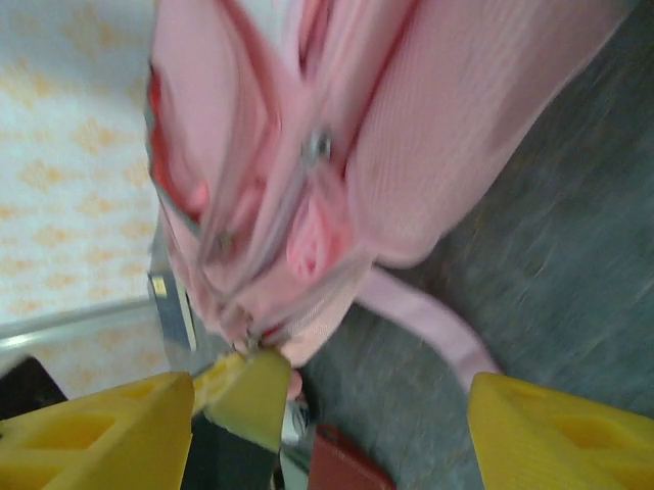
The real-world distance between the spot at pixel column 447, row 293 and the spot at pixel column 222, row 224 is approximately 12.5 centimeters.
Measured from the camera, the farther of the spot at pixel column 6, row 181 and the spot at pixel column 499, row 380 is the spot at pixel column 6, row 181.
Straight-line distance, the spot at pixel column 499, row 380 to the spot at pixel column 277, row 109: 15.0 centimeters.
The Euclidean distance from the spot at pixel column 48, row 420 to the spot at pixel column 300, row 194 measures 11.8 centimeters.
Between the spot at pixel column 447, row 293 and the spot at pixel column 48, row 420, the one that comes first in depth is the spot at pixel column 48, row 420.
